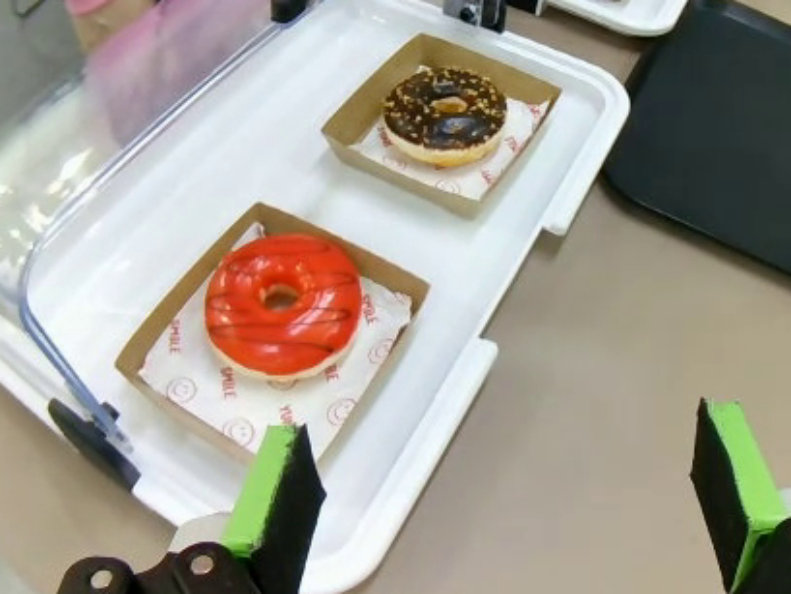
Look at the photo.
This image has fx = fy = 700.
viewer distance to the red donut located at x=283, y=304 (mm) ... 406
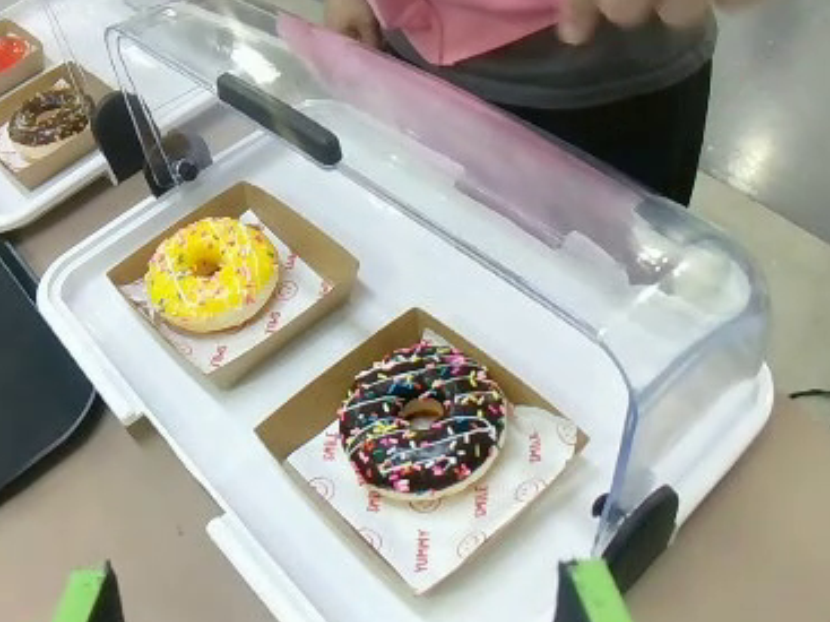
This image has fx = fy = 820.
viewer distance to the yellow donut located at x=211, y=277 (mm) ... 549
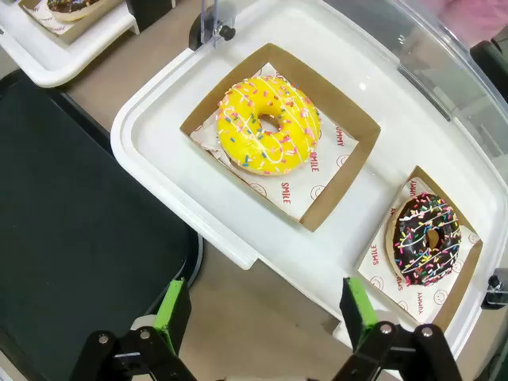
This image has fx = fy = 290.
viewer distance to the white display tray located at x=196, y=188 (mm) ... 251
